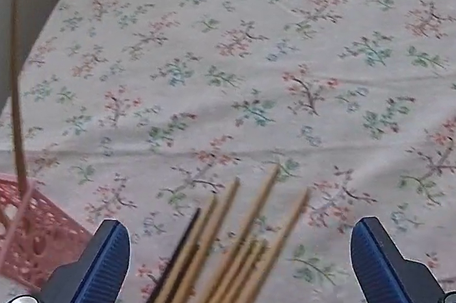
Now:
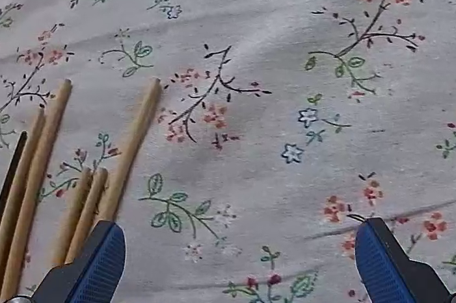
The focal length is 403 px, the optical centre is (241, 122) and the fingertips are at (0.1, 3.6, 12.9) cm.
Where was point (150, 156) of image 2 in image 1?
[297, 234]
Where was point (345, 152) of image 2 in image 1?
[419, 239]
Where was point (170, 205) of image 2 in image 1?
[307, 265]
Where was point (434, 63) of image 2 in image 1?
out of view
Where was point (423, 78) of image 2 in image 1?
out of view
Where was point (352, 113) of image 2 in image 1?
[425, 216]
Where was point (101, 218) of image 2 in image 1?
[258, 269]
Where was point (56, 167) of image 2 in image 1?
[224, 234]
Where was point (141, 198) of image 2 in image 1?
[289, 259]
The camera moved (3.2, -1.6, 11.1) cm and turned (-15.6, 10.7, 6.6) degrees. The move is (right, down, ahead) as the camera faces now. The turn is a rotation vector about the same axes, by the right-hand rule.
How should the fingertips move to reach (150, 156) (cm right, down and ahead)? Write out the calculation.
Same point in image 1: (297, 234)
Lens distortion: small
Corrected for the turn = (297, 234) rotated by (15.6, -10.7, -6.6) degrees = (226, 118)
Shift in x = 226 - 150 = 76 px
Pixels from centre = 226 - 241 = -15 px
Depth = (focal length * move right - pixels from centre * move ahead) / shift = (403 * 3.2 - (-15) * 11.1) / 76 = (1289.6 - (-166.5)) / 76 = 1456.1 / 76 = 19.2 cm
Right of the camera = (x - centre x) * depth / focal length = (150 - 241) * 19.2 / 403 = -4.3 cm
Down from the camera = (y - centre y) * depth / focal length = (156 - 122) * 19.2 / 403 = 1.6 cm
Offset = (right, down, depth) - fingertips = (-4.3, 1.6, 19.2) - (0.1, 3.6, 12.9) = (-4.4, -2.0, 6.3) cm
Between the fingers? no
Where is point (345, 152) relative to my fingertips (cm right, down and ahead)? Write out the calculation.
Same point in image 1: (419, 239)
Lens distortion: too large to triangulate
Depth ≈ 16.9 cm
Right of the camera = (x - centre x) * depth / focal length = (345 - 241) * 16.9 / 403 = 4.4 cm
Down from the camera = (y - centre y) * depth / focal length = (152 - 122) * 16.9 / 403 = 1.3 cm
Offset = (right, down, depth) - fingertips = (4.4, 1.3, 16.9) - (0.1, 3.6, 12.9) = (4.3, -2.3, 4.0) cm
Between the fingers? no
